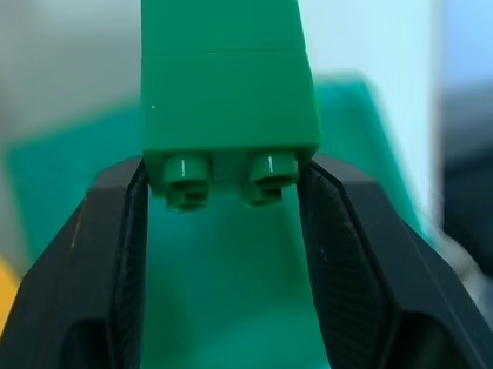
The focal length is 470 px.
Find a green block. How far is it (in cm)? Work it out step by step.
Pixel: (227, 78)
Edges: (141, 94), (313, 89)
Size in pixels = sqrt((313 - 141)^2 + (94 - 89)^2) = 172 px
Actual size: about 3.4 cm
Distance = focal length * actual size / size in pixels = 470 * 3.4 / 172 = 9.3 cm
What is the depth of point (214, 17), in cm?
9.9
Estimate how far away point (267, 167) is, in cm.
8.5
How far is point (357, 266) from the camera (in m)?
0.065
